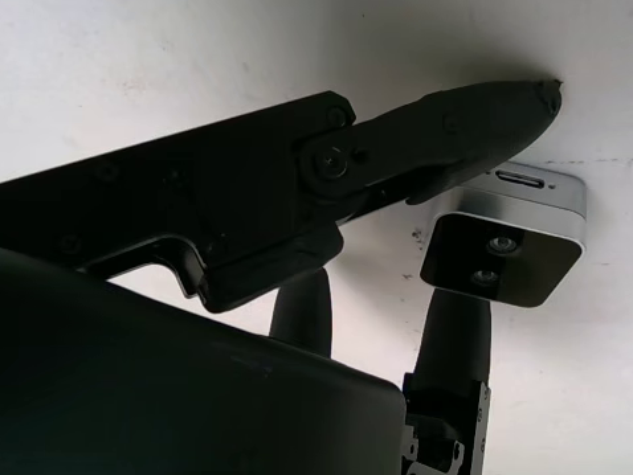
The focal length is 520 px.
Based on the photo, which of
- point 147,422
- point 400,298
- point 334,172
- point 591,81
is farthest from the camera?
point 400,298

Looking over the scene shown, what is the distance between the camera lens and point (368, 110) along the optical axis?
5.81 inches

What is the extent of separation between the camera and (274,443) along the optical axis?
0.070 metres

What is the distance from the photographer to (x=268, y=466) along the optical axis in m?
0.069

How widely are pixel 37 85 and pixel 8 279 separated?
15.4 cm

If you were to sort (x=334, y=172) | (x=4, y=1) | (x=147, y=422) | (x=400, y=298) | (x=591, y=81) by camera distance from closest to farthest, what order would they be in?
1. (x=147, y=422)
2. (x=334, y=172)
3. (x=591, y=81)
4. (x=4, y=1)
5. (x=400, y=298)

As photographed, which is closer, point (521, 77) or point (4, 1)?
point (521, 77)

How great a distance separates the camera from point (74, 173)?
0.076 meters

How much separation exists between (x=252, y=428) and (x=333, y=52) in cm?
10.0

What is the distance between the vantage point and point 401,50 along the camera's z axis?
0.129m

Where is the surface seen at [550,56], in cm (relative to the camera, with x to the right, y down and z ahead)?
(5.4, -4.2, 11.7)

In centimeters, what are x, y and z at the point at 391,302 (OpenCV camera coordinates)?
(3.4, 2.9, 23.0)

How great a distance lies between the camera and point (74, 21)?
0.510 ft

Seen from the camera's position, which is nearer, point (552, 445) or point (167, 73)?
point (167, 73)

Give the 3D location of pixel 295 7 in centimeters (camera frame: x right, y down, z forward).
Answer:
(-0.5, -5.6, 12.8)

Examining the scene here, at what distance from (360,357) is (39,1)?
0.726 feet

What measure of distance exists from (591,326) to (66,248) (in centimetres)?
19.2

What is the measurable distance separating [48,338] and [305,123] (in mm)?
52

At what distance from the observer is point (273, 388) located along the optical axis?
7.1 centimetres

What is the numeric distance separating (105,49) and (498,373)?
0.224 meters

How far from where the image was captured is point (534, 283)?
0.138 metres

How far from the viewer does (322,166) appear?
0.088 m

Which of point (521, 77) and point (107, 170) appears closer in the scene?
point (107, 170)
